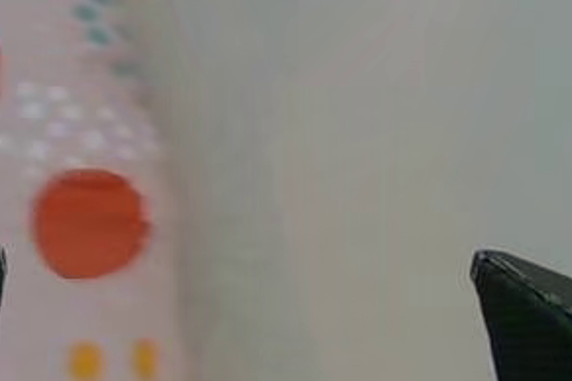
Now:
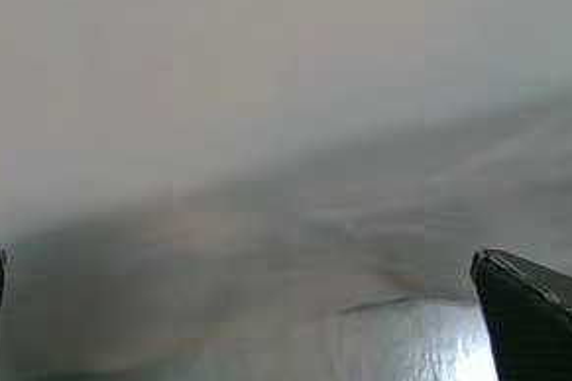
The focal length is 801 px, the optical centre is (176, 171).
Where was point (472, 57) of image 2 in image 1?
out of view
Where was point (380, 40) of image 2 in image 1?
out of view
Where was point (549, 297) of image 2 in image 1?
on the gripper
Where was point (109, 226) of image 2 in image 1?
out of view
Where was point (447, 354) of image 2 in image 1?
out of view
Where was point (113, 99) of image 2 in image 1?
out of view
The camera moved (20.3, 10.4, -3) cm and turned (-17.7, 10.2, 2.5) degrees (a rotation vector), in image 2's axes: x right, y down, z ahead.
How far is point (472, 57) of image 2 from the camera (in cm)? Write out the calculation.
Same point in image 1: out of view, so can't triangulate
Estimated depth ≈ 30.1 cm
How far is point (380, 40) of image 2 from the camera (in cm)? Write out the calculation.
Same point in image 1: out of view, so can't triangulate
Estimated depth ≈ 30.7 cm
